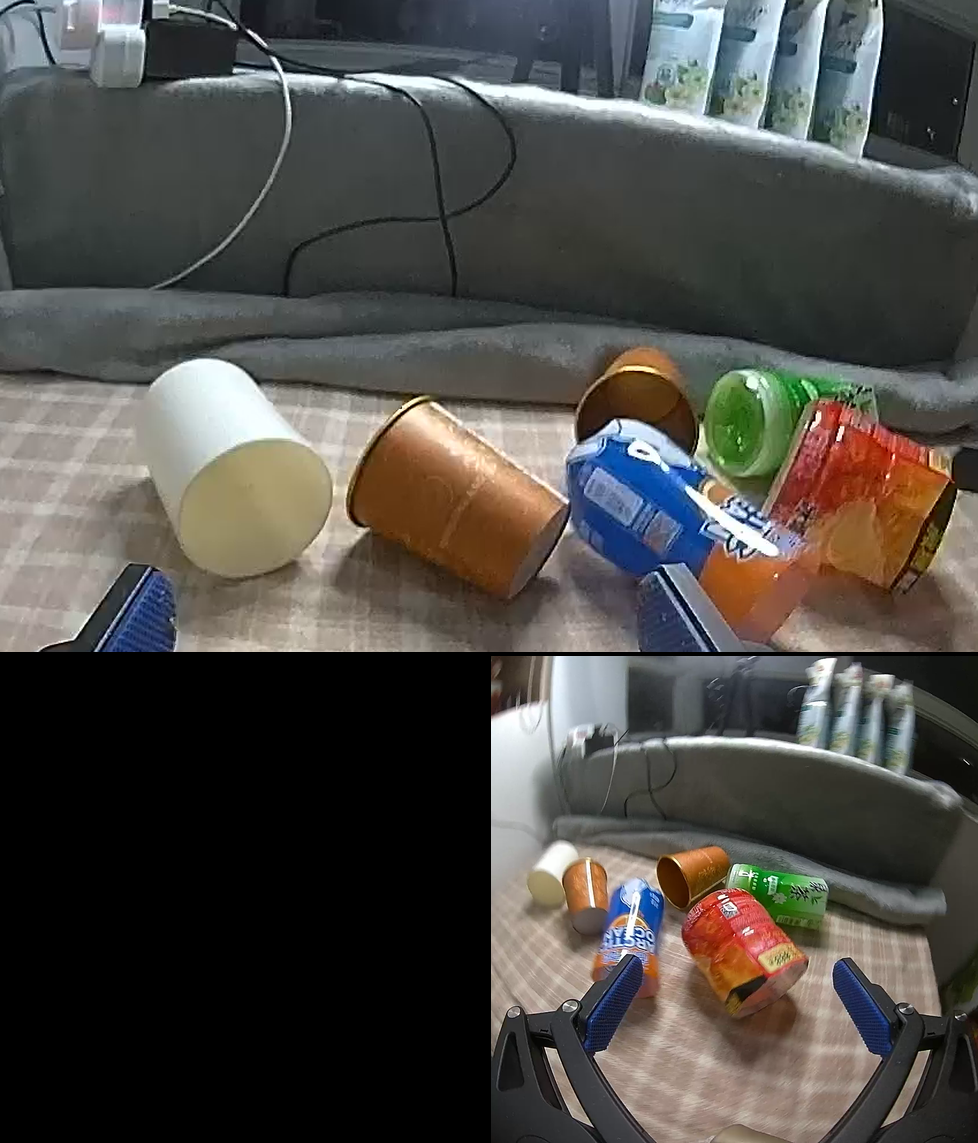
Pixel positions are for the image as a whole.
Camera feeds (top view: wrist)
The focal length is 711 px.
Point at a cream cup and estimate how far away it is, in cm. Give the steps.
Pixel: (238, 483)
Endpoints: (168, 520), (284, 418)
Apparent span = sqrt((284 - 168)**2 + (520 - 418)**2) = 154 px
Actual span ~ 6.6 cm
Distance from the camera = focal length * actual span / apparent span = 711 * 6.6 / 154 = 30.5 cm
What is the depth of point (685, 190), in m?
0.46
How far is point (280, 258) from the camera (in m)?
0.48
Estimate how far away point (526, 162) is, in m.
0.45
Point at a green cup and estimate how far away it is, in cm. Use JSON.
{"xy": [767, 420], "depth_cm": 37.6}
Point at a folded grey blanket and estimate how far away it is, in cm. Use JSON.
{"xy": [422, 344], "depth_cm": 46.3}
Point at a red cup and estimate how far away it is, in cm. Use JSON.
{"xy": [865, 500], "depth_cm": 29.5}
